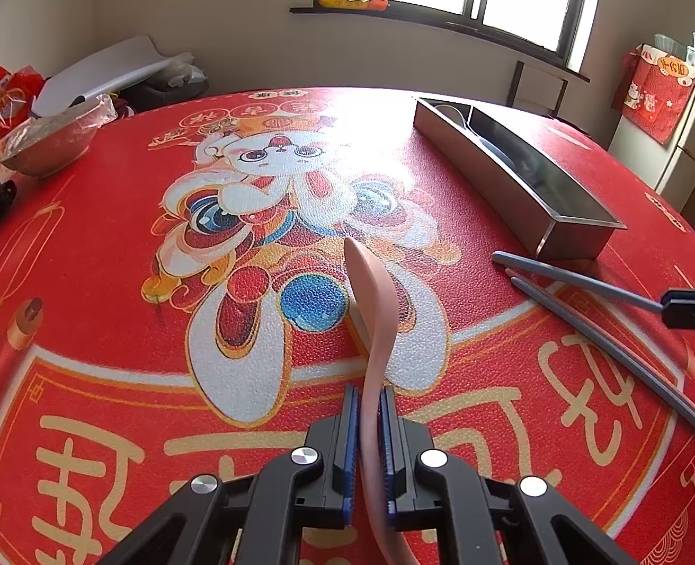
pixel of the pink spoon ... x=372, y=298
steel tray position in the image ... x=523, y=192
